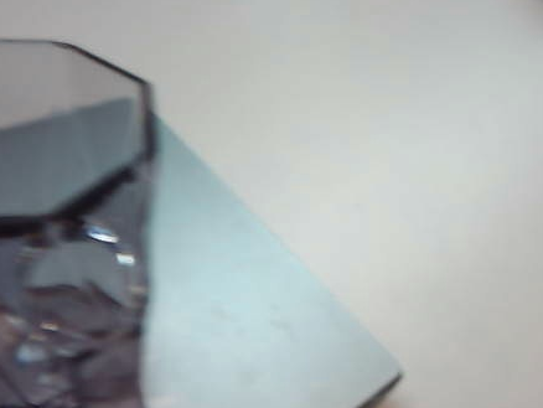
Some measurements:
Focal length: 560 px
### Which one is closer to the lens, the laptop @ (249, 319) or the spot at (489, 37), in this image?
The laptop @ (249, 319).

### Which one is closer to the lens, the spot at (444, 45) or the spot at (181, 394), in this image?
The spot at (181, 394).

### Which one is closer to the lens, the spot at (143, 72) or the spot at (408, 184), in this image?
The spot at (408, 184).

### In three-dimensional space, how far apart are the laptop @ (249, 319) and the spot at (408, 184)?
16.0cm.

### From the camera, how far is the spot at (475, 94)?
44.5cm.

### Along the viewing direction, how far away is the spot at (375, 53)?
47.2cm.

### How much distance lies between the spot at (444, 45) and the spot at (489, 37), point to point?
5.8cm.

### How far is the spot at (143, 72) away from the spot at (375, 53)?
19.0cm.

